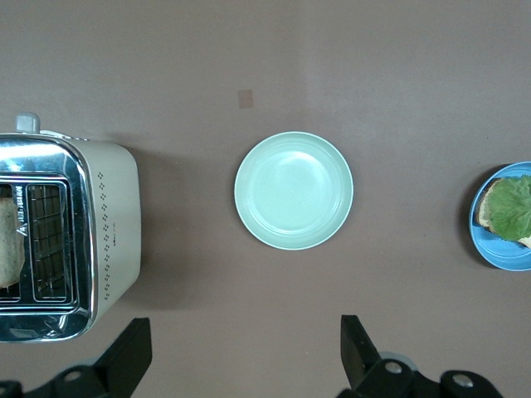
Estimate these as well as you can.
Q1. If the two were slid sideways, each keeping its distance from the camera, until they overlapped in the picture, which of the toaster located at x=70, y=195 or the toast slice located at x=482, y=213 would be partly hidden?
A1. The toast slice.

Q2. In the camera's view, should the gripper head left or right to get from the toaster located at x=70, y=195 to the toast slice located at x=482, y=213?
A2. Right.

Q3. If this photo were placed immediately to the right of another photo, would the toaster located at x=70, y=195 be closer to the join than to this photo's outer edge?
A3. Yes.

